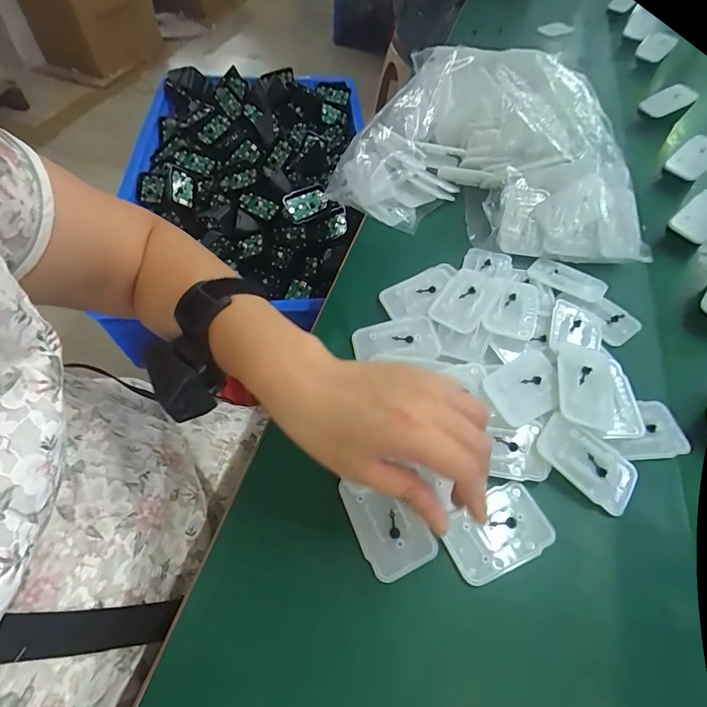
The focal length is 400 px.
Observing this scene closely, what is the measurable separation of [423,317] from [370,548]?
0.605ft

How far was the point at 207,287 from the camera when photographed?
0.266m

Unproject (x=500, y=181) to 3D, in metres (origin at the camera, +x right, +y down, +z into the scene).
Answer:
(0.148, -0.173, 0.406)

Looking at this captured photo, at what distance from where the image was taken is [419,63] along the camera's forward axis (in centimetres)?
54.7

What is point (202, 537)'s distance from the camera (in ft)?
1.096

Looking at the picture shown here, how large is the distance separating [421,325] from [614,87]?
756 mm

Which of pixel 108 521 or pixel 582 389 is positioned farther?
pixel 582 389

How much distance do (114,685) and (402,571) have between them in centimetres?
20.0

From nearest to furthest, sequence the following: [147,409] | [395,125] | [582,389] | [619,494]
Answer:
[619,494]
[582,389]
[147,409]
[395,125]

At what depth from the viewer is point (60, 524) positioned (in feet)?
0.821

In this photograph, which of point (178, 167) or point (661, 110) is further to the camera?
point (178, 167)

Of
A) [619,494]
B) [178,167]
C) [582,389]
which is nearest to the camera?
[619,494]

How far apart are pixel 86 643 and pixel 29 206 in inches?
9.94

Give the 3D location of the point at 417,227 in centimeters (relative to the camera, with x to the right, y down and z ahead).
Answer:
(6.8, -13.4, 42.7)

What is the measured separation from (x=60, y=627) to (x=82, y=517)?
0.196 feet

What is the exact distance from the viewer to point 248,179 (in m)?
0.623

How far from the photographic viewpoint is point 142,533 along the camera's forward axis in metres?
0.288

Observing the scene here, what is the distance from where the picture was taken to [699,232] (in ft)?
1.355

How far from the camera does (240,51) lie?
6.307ft

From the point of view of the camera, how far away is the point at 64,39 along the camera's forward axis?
1.513m

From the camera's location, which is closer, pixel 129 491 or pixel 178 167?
pixel 129 491

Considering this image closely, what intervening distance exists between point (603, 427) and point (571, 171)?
0.236m

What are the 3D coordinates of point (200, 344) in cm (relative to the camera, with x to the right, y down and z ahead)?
(-10.2, -0.6, 27.0)
